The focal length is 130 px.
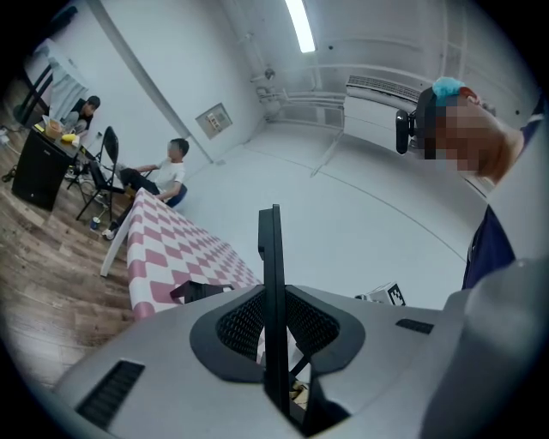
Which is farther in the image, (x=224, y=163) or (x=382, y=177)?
(x=224, y=163)

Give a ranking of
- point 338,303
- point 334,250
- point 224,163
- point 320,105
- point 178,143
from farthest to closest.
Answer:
point 224,163 > point 320,105 > point 178,143 > point 334,250 > point 338,303

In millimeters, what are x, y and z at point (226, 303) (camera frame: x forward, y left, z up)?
(71, 30, -52)

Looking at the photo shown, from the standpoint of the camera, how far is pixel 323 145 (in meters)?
1.704

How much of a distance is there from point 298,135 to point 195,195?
2.076m

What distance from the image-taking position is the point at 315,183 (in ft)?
4.663

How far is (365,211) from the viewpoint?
1.108 metres

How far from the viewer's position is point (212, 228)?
155.2 cm

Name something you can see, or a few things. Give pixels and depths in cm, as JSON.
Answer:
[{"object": "black telephone handset", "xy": [271, 275], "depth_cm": 10.4}]

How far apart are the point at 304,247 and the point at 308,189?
0.673 metres

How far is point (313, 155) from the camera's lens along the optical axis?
65.06 inches

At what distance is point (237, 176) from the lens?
1.898 meters

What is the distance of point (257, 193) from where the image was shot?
160.1 centimetres

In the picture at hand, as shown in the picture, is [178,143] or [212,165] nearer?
[178,143]

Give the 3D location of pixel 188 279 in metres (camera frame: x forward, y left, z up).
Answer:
(0.392, 0.304, -0.210)

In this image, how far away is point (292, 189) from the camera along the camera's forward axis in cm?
147.2

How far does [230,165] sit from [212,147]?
54.4 centimetres

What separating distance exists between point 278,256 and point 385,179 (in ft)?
5.829
